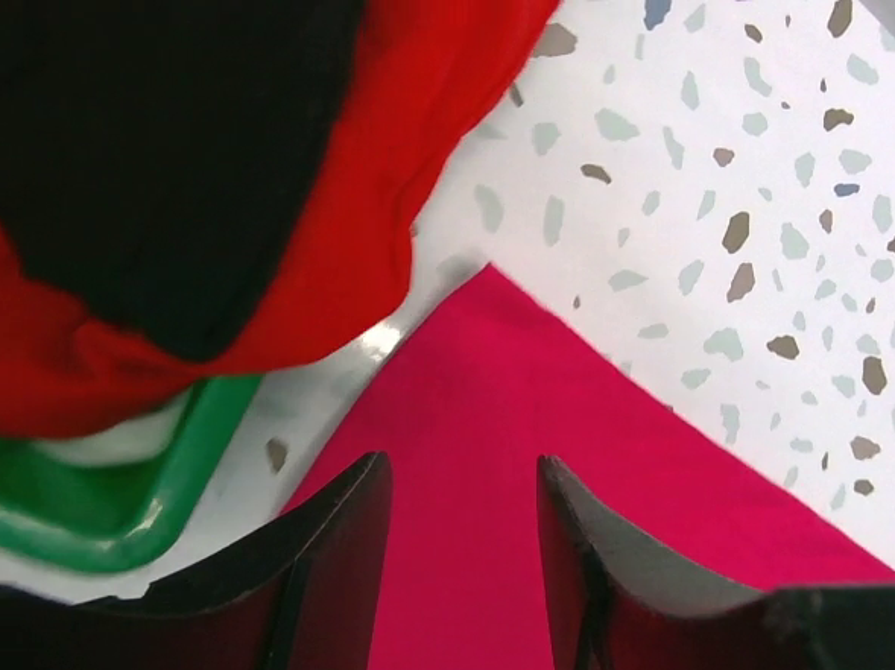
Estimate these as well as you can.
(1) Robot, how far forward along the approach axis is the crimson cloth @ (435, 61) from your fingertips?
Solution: About 9cm, forward only.
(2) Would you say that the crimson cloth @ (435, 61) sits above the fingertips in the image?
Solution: Yes.
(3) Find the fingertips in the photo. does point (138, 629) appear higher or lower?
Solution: Point (138, 629) is lower in the photo.
